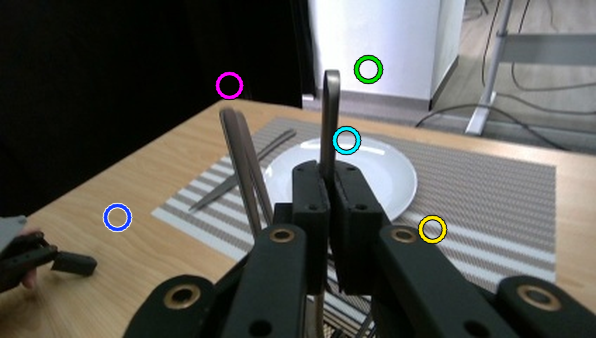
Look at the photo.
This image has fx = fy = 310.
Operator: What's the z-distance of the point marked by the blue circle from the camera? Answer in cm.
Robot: 42.5
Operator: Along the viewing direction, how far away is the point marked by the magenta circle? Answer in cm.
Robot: 161.5
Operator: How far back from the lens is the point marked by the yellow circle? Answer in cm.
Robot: 33.0
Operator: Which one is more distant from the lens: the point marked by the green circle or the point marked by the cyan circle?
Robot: point marked by the green circle
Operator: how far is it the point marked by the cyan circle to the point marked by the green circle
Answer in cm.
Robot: 146.5
